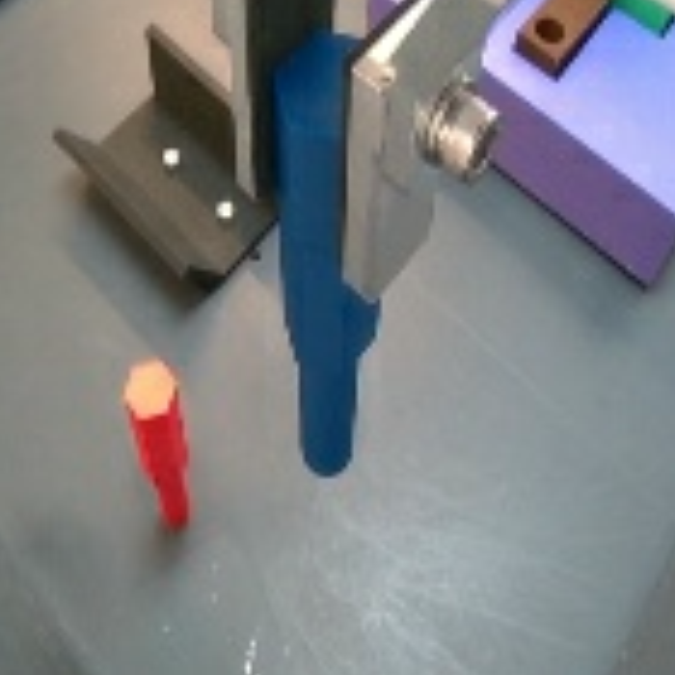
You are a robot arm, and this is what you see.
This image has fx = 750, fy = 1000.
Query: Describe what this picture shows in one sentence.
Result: A gripper holds a blue peg-like piece above a grey surface, with a red piece, a black bracket and a purple block nearby.
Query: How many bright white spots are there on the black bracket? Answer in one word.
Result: Two
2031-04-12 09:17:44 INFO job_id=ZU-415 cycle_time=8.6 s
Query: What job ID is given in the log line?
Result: The job ID is ZU-415.
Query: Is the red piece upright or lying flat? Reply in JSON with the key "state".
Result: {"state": "upright"}
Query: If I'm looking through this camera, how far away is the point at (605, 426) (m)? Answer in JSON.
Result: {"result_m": 0.444}
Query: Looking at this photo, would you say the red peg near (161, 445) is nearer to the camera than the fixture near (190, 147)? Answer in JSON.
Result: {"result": true}
